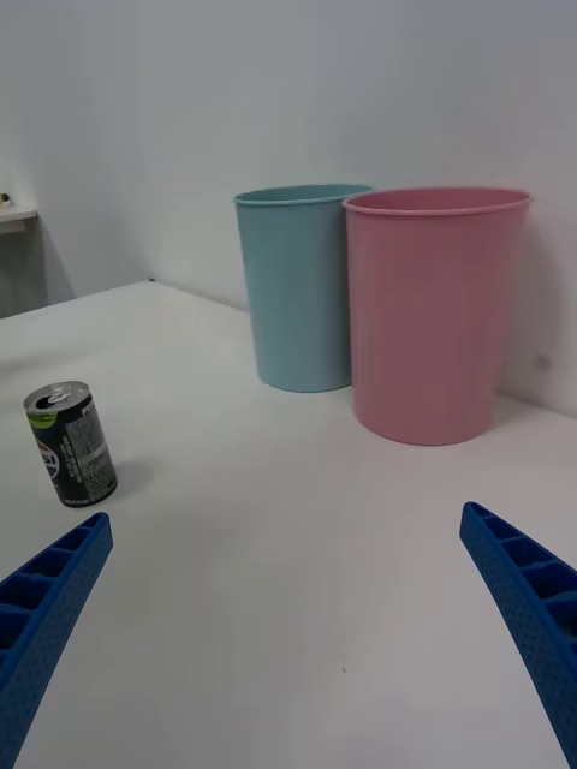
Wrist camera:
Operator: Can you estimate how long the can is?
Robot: 11.2 centimeters.
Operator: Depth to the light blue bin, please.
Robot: 51.7 centimeters.
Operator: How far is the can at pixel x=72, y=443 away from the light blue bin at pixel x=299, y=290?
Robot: 27.7 centimeters.
